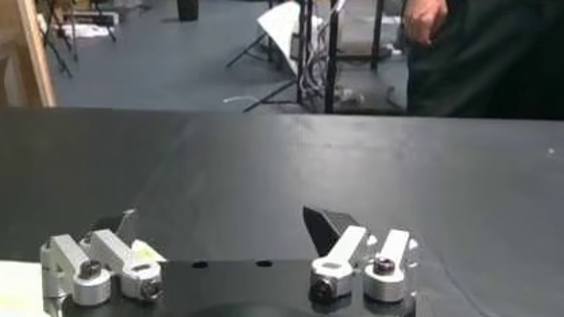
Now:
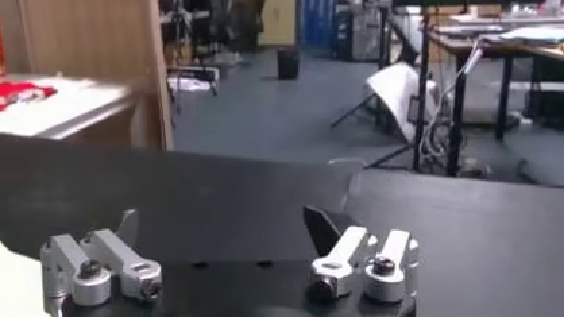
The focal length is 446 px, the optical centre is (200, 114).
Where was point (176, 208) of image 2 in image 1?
[7, 164]
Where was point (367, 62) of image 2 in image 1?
[261, 1]
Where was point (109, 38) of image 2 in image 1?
out of view
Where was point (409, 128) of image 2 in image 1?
[294, 64]
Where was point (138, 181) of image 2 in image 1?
out of view
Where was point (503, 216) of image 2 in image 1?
[303, 145]
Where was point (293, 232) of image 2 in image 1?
[114, 177]
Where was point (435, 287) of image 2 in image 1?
[223, 214]
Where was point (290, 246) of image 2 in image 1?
[107, 190]
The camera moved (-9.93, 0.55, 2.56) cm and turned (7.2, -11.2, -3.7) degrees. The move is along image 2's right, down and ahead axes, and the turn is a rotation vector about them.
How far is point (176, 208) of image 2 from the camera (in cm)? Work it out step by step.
Same point in image 1: (7, 164)
Lens distortion: small
Corrected for the turn = (7, 164) rotated by (-7.2, 11.2, 3.7) degrees = (96, 208)
Parallax in x = 96 − 176 = -80 px
Pixels from centre = 96 − 200 = -104 px
Depth = (focal length × move right − pixels from centre × move ahead) ÷ parallax = (446 × (-9.93) − (-104) × 2.56) ÷ (-80) = (-4428.78 − (-266.24)) ÷ (-80) = -4162.54 ÷ (-80) = 52.0 cm
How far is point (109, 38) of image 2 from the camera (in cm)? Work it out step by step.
Same point in image 1: out of view, so can't triangulate
Estimated depth ≈ 161.1 cm
